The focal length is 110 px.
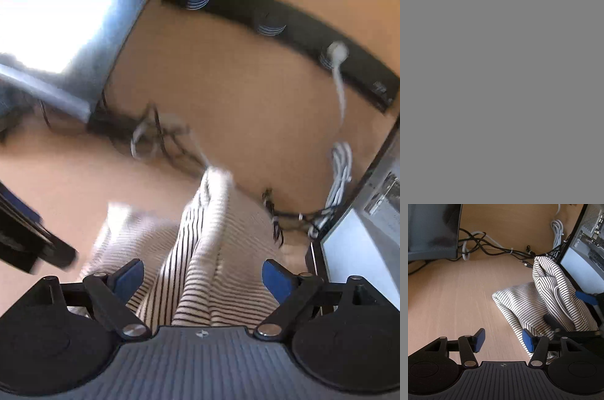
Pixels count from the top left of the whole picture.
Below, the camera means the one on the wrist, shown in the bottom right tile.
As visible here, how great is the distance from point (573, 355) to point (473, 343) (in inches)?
3.34

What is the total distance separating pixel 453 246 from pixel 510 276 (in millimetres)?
186

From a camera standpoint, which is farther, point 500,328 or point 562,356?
point 500,328

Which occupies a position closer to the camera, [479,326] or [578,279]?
[479,326]

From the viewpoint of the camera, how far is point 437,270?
0.247 metres

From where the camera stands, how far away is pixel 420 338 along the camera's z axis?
0.454 ft

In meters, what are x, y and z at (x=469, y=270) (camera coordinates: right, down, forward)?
(-0.094, -0.083, 0.278)

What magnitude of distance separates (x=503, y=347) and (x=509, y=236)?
0.350m

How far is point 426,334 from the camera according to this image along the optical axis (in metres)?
0.145

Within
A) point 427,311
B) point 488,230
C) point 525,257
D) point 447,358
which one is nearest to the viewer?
point 447,358

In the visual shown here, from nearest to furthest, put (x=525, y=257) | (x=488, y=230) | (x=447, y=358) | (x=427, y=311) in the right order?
(x=447, y=358)
(x=427, y=311)
(x=488, y=230)
(x=525, y=257)

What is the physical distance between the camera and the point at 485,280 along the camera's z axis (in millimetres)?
267

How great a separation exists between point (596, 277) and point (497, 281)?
0.296 metres

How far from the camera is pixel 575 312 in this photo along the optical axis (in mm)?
168

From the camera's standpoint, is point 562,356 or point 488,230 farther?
point 488,230

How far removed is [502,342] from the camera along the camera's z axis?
17.8 centimetres

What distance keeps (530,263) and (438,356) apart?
1.303 ft

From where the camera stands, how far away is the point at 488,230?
0.314 meters

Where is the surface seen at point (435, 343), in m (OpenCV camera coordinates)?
(-0.055, 0.033, 0.074)

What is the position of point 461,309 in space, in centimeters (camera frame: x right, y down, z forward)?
(-8.0, 1.4, 19.7)

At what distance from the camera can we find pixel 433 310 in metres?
0.178

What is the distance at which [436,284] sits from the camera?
0.219 metres

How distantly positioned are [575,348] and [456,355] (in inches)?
5.80
